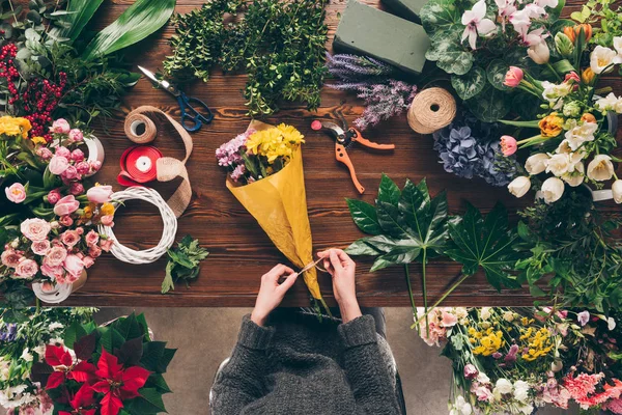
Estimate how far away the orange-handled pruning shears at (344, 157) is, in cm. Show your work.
Edge pixels: (313, 120), (363, 194)
True size across the view ~ 30.1 cm
Apparent size = sqrt((363 - 313)**2 + (194 - 120)**2) = 89 px
Focal length ~ 410 px
Distance = focal length * true size / apparent size = 410 * 30.1 / 89 = 138.7 cm
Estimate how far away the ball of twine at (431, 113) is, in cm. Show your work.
Edge pixels: (407, 111), (456, 111)
True size across the view ~ 15.1 cm
Apparent size = 456 - 407 = 49 px
Distance = focal length * true size / apparent size = 410 * 15.1 / 49 = 126.3 cm
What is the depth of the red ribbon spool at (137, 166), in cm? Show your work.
Edge pixels: (120, 157), (162, 157)
True size across the view ~ 14.1 cm
Apparent size = 162 - 120 = 42 px
Distance = focal length * true size / apparent size = 410 * 14.1 / 42 = 137.6 cm
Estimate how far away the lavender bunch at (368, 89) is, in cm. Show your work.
Edge pixels: (329, 85), (416, 86)
True size across the view ~ 28.8 cm
Apparent size = sqrt((416 - 329)**2 + (86 - 85)**2) = 87 px
Distance = focal length * true size / apparent size = 410 * 28.8 / 87 = 135.7 cm
